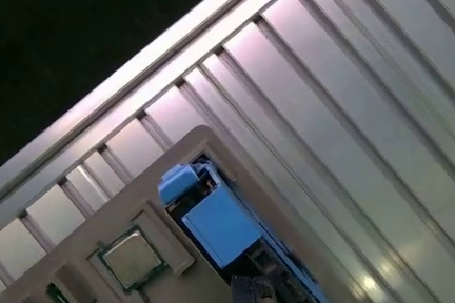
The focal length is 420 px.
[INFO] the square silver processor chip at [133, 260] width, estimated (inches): 1.3
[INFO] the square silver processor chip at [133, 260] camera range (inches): 11.7
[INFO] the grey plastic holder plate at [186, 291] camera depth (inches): 12.2
